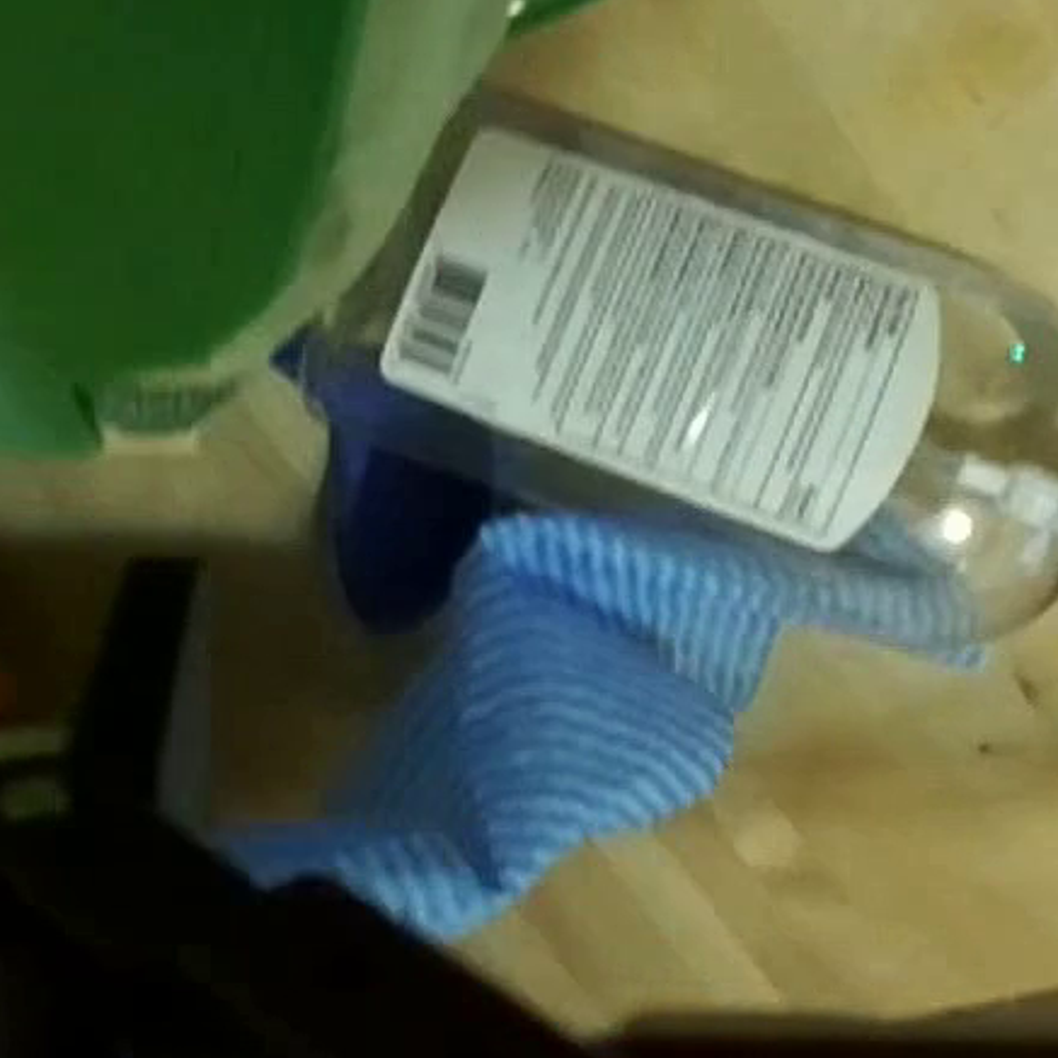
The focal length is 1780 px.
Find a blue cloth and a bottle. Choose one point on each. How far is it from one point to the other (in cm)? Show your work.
Blue cloth: pixel (558, 732), depth ≈ 46.4 cm
Bottle: pixel (654, 345), depth ≈ 44.2 cm
Difference in the image plane ≈ 10.3 cm
Depth difference = 46.4 - 44.2 = 2.2 cm
Straight-line distance = √(difference in the image plane² + depth difference²) = √(10.3² + 2.2²) = 10.5 cm
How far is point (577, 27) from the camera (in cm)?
47.3
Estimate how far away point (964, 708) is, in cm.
54.4
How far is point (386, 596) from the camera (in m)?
0.545
